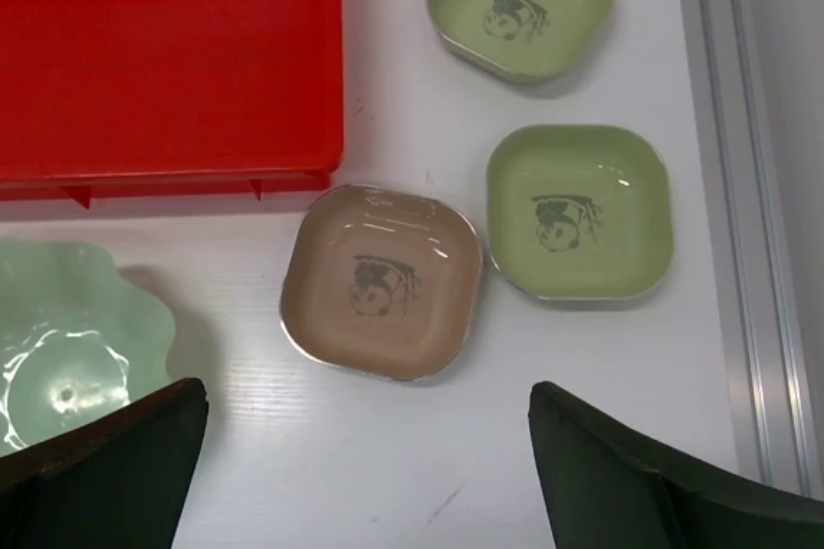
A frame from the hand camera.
Suppose a robot must pull the pale green scalloped dish near column 36, row 342, not push it, so it lines up with the image centre. Which side of the pale green scalloped dish near column 36, row 342 should the gripper hold, left or right?
Answer:
right
Someone sees this photo reflected in a mirror. Which half, left or right, should they look at to find the part of the pale green scalloped dish near column 36, row 342?
Answer:
right
If this photo were rotated 360 degrees, which side would the olive green dish near column 580, row 194 be on, right or left?
Answer:
right
